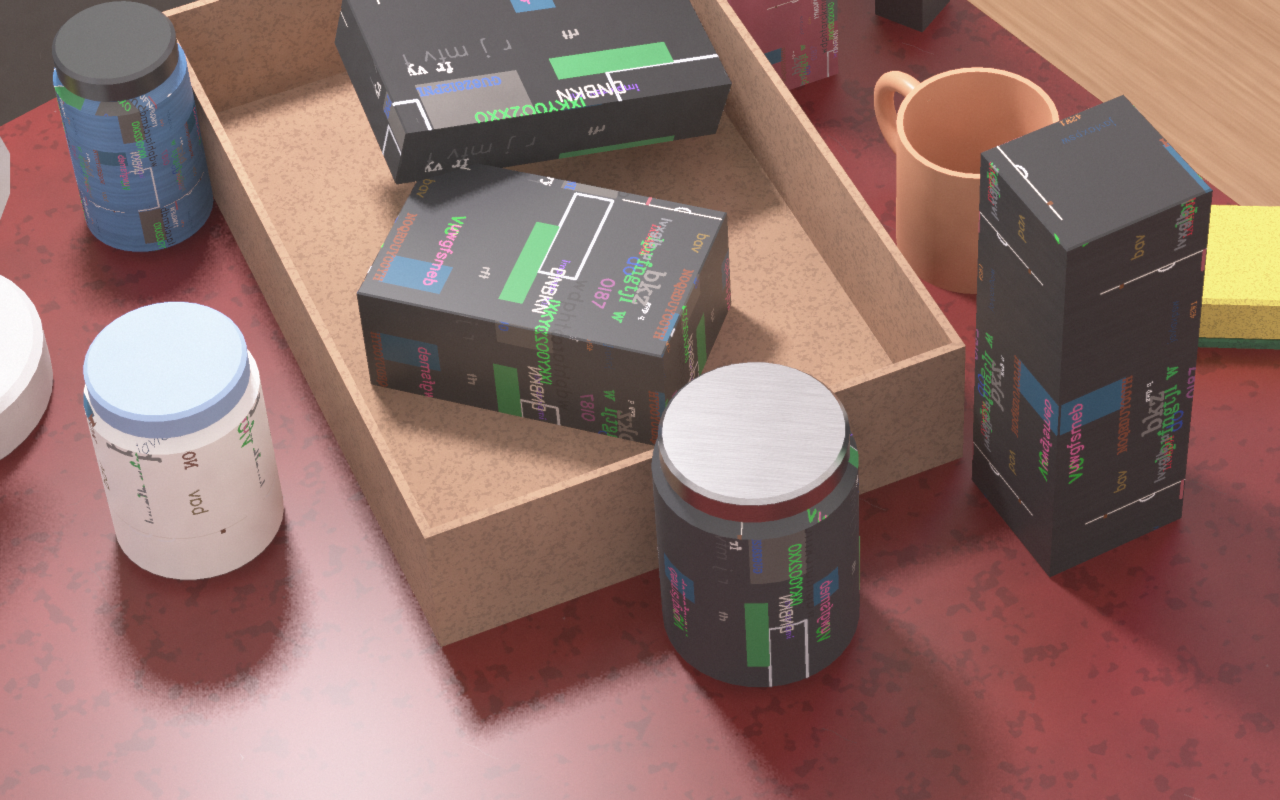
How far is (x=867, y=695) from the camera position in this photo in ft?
5.042

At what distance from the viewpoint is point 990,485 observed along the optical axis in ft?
5.242

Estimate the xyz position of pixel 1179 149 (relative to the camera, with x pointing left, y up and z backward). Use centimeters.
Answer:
(-41.6, 19.3, -270.7)

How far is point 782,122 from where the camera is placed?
1704mm

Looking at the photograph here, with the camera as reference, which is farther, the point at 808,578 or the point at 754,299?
the point at 754,299

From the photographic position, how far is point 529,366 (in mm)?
1625

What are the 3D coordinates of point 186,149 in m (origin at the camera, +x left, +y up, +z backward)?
(0.221, 0.122, -1.710)

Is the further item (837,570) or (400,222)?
(400,222)

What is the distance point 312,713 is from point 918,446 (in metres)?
0.302

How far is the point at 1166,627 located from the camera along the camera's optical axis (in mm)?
1554

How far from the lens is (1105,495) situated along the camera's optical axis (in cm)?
155.3

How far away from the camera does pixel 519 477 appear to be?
1629 millimetres

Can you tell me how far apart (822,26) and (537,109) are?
0.614 ft

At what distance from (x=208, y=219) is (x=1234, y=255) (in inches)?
20.00

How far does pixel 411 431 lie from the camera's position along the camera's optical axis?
1652mm

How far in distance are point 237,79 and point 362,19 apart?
0.139 m
